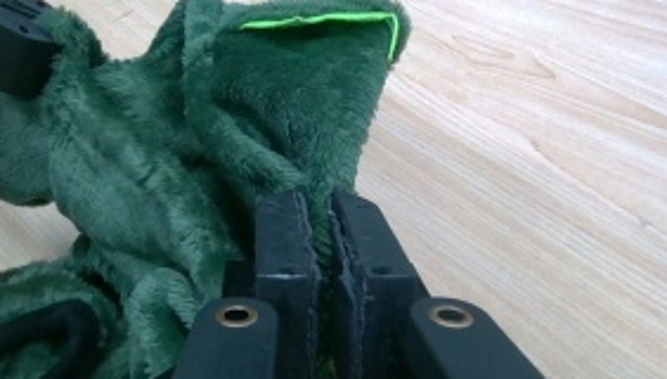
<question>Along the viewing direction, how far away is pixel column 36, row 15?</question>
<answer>approx. 14.7 cm</answer>
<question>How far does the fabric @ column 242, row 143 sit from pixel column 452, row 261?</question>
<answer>approx. 13.2 cm</answer>
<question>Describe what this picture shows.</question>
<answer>A robot gripper is positioned at a fuzzy piece of fabric lying on a flat surface, with part of another dark device visible at the upper left.</answer>
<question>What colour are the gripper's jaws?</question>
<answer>The gripper's jaws are black.</answer>
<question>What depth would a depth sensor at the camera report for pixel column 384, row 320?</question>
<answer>approx. 7.7 cm</answer>
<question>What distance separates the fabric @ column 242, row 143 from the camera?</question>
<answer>approx. 10.8 cm</answer>
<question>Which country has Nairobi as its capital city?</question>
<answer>Nairobi is the capital city of Kenya.</answer>
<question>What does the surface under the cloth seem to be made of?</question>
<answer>It seems to be made of wood or a wood-look material.</answer>
